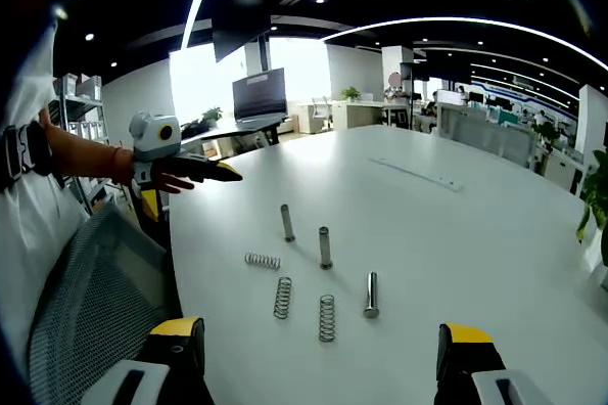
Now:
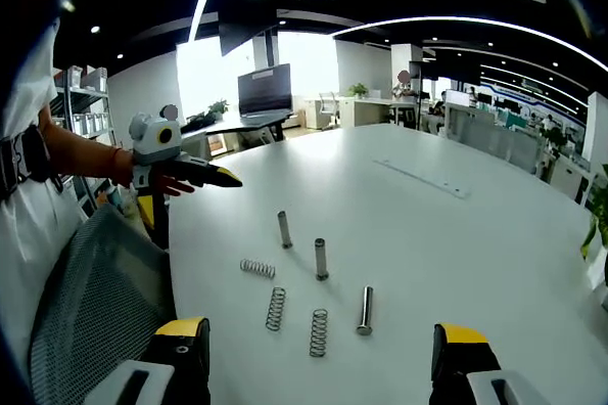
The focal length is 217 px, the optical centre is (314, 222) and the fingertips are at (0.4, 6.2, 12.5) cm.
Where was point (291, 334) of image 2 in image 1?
[298, 321]
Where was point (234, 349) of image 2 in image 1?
[242, 338]
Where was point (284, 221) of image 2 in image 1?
[287, 214]
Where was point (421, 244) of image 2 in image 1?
[420, 235]
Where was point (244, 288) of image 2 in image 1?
[249, 280]
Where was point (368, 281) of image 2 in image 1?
[371, 269]
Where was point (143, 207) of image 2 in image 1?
[147, 200]
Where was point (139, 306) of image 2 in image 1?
[141, 303]
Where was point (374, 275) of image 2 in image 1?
[375, 265]
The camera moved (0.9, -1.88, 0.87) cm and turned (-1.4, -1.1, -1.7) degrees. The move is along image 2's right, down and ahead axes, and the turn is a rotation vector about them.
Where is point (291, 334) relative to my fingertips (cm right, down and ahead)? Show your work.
Same point in image 1: (298, 321)
Lens distortion: too large to triangulate
Estimated depth: about 20.6 cm
Right of the camera: about -2.4 cm
Down from the camera: about 11.8 cm
From the fingertips = (right, down, depth) - fingertips = (-2.4, 11.8, 20.6) - (0.4, 6.2, 12.5) = (-2.8, 5.6, 8.1) cm
Between the fingers? no
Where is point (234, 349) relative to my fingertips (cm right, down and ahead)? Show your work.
Same point in image 1: (242, 338)
Lens distortion: too large to triangulate
Estimated depth: about 19.1 cm
Right of the camera: about -8.5 cm
Down from the camera: about 13.5 cm
From the fingertips = (right, down, depth) - fingertips = (-8.5, 13.5, 19.1) - (0.4, 6.2, 12.5) = (-8.9, 7.3, 6.6) cm
Between the fingers? no
